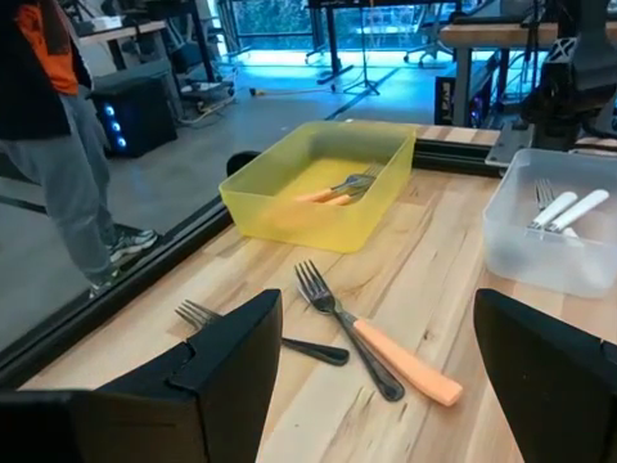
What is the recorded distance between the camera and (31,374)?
1.259 feet

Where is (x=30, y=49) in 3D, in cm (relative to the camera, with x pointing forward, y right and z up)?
(125.4, -79.6, 52.2)

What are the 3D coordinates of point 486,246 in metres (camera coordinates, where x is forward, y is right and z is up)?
(0.396, 0.175, -0.014)

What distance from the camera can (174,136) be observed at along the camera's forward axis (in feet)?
11.307

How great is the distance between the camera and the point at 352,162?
67.4 cm

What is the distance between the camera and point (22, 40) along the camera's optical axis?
123.5cm

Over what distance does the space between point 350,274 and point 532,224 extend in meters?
0.212

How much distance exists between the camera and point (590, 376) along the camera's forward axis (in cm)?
6.0

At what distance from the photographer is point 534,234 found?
1.167 ft

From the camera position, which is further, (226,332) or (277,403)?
(277,403)

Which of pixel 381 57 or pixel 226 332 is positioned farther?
pixel 381 57

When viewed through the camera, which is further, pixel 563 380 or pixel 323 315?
pixel 323 315

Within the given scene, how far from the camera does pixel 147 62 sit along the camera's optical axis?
3535 millimetres

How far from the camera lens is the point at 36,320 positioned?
5.934 feet

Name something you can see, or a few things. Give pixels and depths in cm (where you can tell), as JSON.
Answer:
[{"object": "dark fork", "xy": [328, 353], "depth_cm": 35.4}, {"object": "clear bin", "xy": [505, 238]}, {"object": "orange fork", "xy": [377, 346], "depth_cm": 34.2}]

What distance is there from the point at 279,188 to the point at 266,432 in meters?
0.378

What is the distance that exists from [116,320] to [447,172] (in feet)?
1.545

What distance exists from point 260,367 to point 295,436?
0.241m
